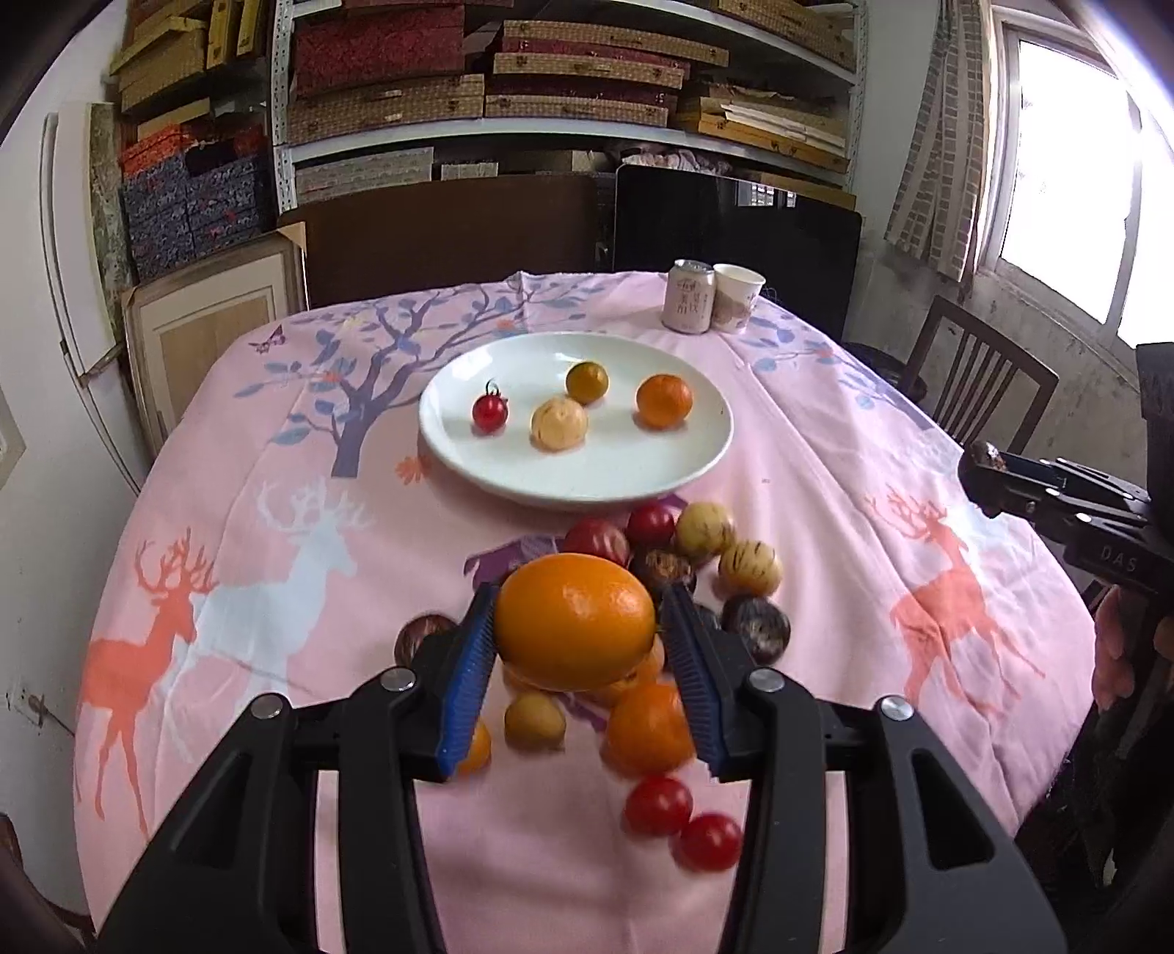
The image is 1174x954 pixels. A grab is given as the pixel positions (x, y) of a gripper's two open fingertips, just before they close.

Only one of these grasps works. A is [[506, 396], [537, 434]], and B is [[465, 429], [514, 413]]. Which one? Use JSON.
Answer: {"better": "B", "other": "slips"}

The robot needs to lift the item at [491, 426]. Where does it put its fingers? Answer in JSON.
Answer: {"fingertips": [[459, 418], [524, 426]]}

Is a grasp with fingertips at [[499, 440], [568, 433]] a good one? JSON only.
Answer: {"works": false, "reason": "finger_hits_object"}

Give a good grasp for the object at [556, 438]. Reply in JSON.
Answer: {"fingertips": [[525, 437], [595, 434]]}

